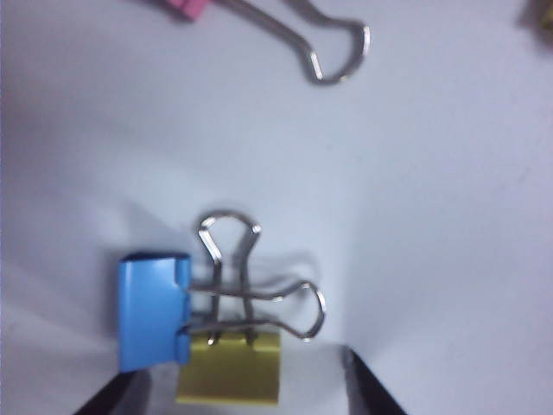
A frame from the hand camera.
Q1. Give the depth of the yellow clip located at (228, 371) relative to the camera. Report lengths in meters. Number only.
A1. 0.097

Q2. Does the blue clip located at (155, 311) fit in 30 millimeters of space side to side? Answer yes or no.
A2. Yes.

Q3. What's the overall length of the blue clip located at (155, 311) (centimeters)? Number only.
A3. 2.6

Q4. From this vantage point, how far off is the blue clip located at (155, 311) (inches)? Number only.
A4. 3.6

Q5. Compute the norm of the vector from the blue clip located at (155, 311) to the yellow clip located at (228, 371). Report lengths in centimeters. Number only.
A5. 2.3

